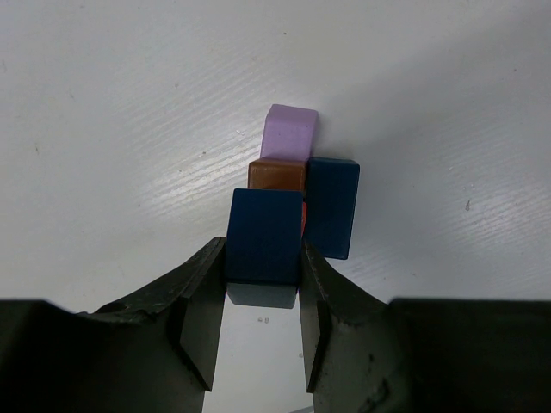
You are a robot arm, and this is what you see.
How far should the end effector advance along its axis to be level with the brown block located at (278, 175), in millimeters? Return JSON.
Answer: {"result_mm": 44}
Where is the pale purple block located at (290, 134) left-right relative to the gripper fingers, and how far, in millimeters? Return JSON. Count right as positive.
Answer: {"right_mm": 14}
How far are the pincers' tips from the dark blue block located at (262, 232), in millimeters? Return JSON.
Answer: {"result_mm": 18}
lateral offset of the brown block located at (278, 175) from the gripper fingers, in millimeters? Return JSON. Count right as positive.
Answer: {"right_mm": 7}
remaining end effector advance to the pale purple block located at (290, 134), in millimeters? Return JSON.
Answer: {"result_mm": 79}
